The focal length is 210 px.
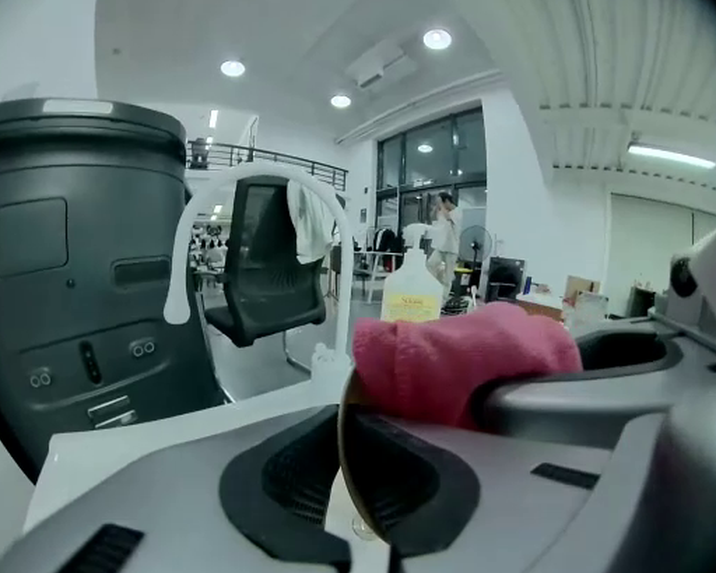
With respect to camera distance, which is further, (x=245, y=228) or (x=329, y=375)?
(x=245, y=228)

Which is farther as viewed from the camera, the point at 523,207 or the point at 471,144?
the point at 471,144

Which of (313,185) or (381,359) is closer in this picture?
(381,359)

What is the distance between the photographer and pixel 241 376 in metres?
1.21

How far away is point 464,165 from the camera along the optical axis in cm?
469.0

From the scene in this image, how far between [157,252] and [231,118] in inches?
244.40

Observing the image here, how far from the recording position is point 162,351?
0.35 m

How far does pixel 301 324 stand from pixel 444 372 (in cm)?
91.1

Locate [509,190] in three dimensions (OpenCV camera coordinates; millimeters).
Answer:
(3226, -2064, 3877)

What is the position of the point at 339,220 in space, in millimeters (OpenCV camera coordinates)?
(-23, -83, 259)

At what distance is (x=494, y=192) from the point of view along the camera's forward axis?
13.492 feet

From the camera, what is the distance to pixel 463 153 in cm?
465.9

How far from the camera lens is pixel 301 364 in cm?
136.0

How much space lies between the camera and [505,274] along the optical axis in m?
3.60

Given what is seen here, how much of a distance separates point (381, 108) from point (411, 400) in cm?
738.0

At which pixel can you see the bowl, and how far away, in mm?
(343, 453), 87 mm

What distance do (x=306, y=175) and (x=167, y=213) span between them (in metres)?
0.40

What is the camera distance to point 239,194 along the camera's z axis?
583mm
